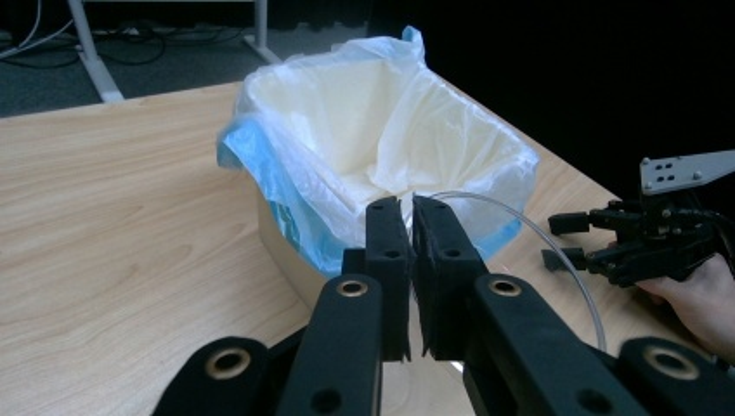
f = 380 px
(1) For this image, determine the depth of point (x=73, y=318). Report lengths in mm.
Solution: 261
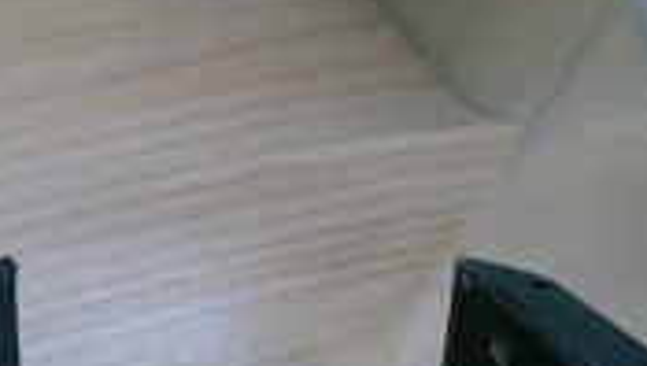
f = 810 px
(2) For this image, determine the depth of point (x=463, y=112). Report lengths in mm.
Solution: 238
